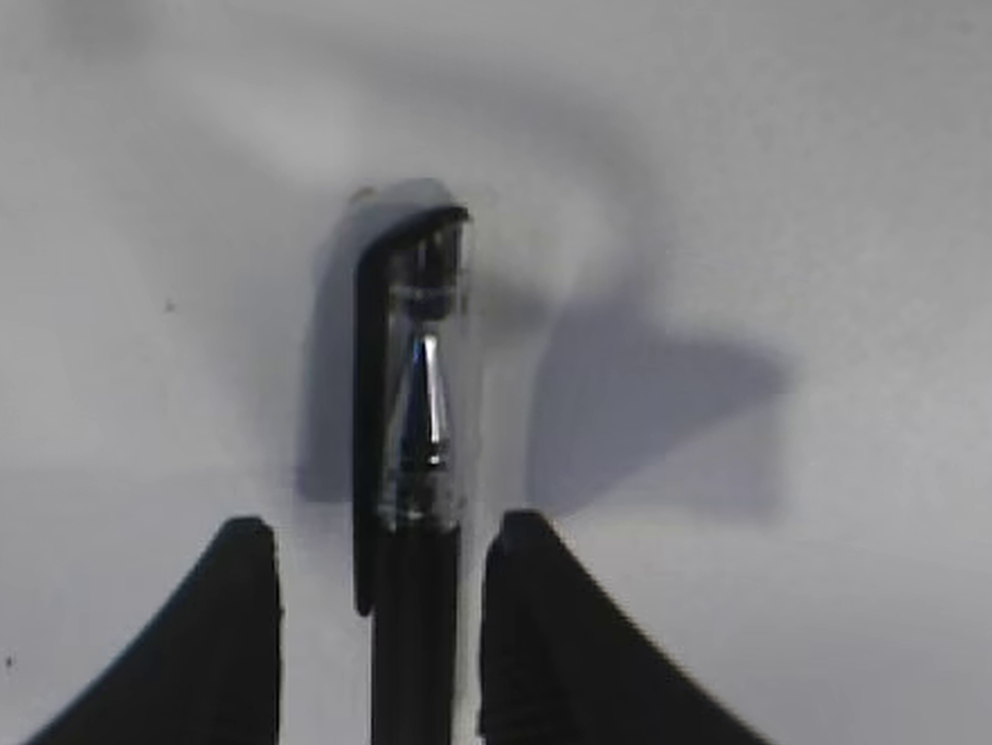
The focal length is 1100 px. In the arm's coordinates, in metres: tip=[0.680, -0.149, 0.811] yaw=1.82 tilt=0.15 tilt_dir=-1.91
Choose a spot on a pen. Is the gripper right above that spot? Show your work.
Pen: at (415, 561)
Where the gripper would land: (379, 506)
Error right in the image ~ 0.005 m
Error up in the image ~ -0.006 m
Image right, in the arm's axes = (cos(yaw), sin(yaw)) = (cos(1.82), sin(1.82)) = (-0.247, 0.969)
Image up, in the arm's axes = (-sin(yaw), cos(yaw)) = (-0.969, -0.247)
Move = error right * image right + error up * image up = 0.005 * (-0.247, 0.969) + (-0.006) * (-0.969, -0.247) = (0.005, 0.006) m
Target = tip + move = (0.680, -0.149) + (0.005, 0.006) = (0.685, -0.143) m
Length of the move = sqrt(0.005**2 + 0.006**2) = 0.008 m
Lined up (within 0.02 m)? 0.008 < 0.02, so yes
